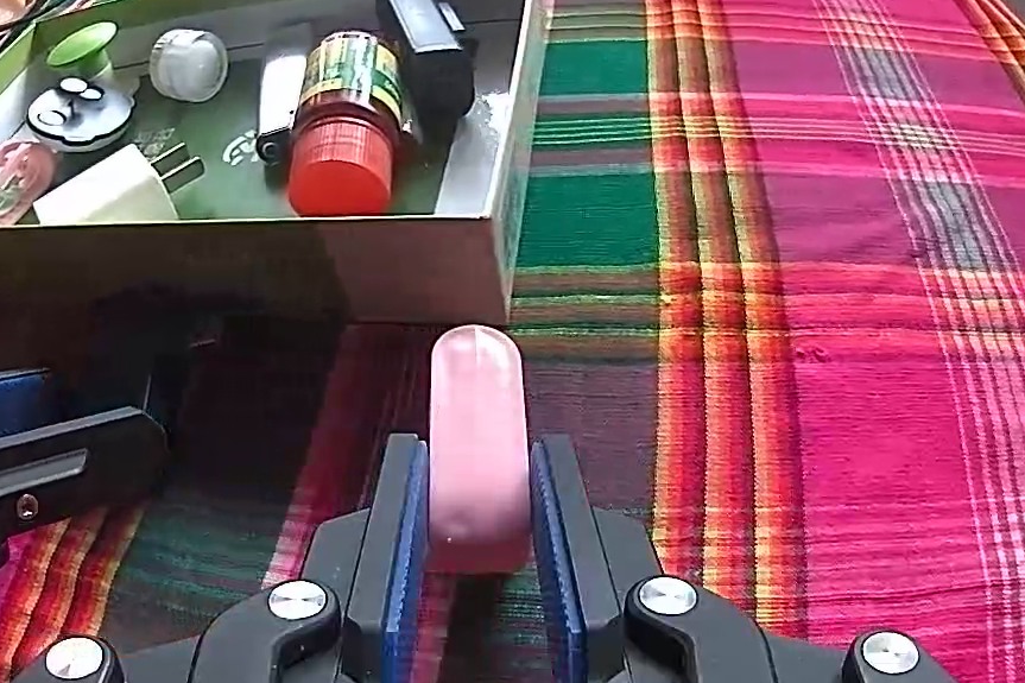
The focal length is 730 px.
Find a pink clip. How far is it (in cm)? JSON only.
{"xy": [475, 451], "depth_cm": 11.3}
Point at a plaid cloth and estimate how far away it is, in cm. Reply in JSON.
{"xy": [890, 311], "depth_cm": 15.7}
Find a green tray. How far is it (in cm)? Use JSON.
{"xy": [508, 144], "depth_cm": 16.9}
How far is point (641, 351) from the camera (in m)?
0.162
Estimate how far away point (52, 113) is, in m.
0.244
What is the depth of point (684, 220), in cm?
18.7
